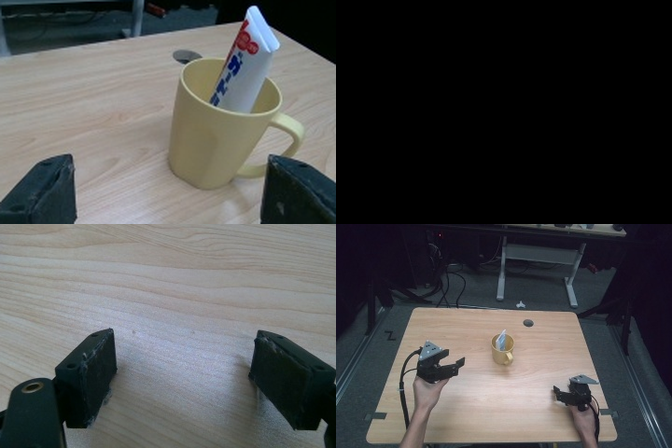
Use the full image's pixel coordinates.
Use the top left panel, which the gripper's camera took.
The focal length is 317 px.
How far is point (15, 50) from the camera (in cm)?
164.6
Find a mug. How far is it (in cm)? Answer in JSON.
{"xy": [213, 137], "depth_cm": 25.9}
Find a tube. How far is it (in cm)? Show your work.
Pixel: (248, 55)
Opposite edges: (229, 110), (265, 21)
Size in the image = √((265 - 229)² + (110 - 21)²) = 96 px
Real size ≈ 6.5 cm
Depth = focal length · real size / size in the image = 317 · 6.5 / 96 = 21.5 cm
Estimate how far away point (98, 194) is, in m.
0.296
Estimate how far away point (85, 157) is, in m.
0.325
